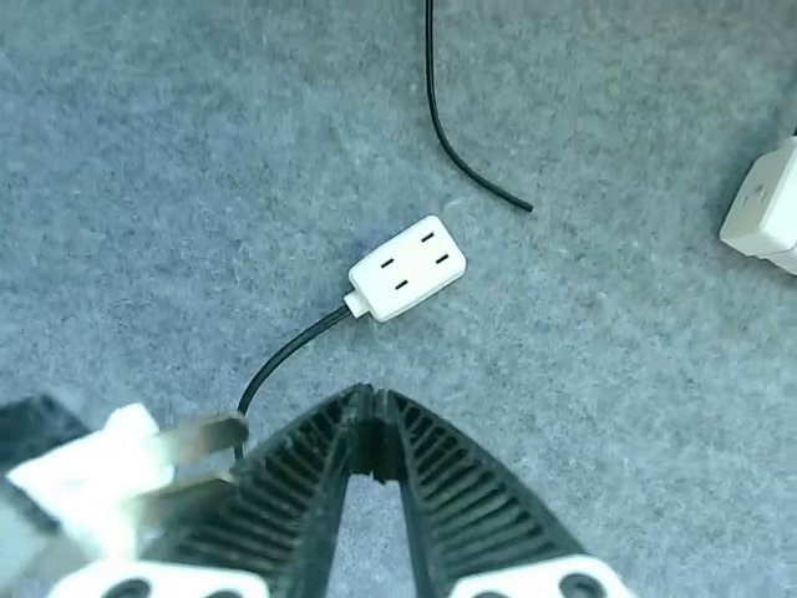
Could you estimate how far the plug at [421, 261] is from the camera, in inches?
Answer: Close to 10.0 inches.
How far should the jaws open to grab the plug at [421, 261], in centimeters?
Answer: About 3.2 centimeters across.
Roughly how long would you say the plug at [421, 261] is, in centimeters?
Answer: Maybe 5.7 centimeters.
